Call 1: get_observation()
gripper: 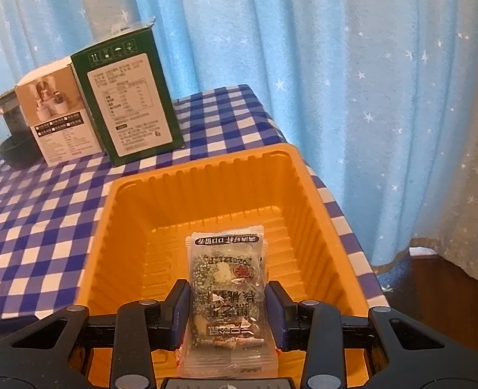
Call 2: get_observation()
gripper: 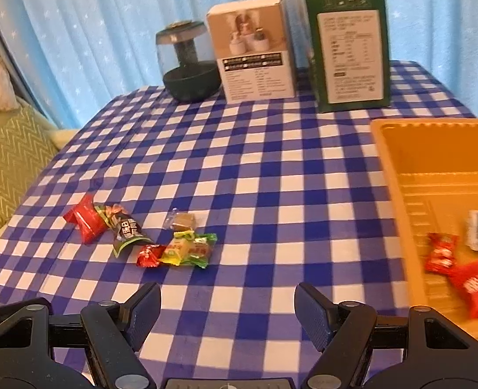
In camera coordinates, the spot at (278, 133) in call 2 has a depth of 49.7 cm.
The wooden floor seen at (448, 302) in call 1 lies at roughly 97.3 cm from the camera.
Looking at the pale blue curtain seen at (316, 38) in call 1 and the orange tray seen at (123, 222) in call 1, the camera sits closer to the orange tray.
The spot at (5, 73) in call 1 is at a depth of 78.9 cm.
